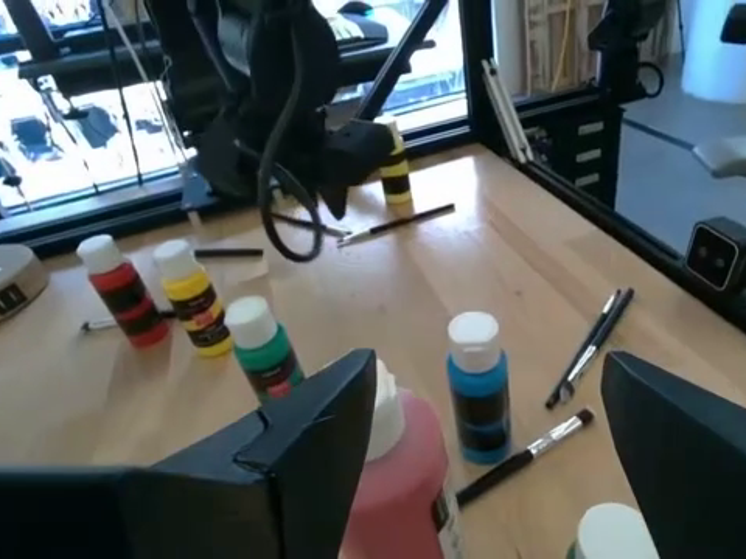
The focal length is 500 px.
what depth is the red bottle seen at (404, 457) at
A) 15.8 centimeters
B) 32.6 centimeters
A) 15.8 centimeters
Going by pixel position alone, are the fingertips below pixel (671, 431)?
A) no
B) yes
A) no
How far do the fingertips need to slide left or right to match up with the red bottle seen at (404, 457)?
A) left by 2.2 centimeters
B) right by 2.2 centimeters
A) left by 2.2 centimeters
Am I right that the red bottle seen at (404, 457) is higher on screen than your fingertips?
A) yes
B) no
B) no
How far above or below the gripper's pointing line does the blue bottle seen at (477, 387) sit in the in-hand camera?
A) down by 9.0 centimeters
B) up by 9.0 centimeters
A) down by 9.0 centimeters
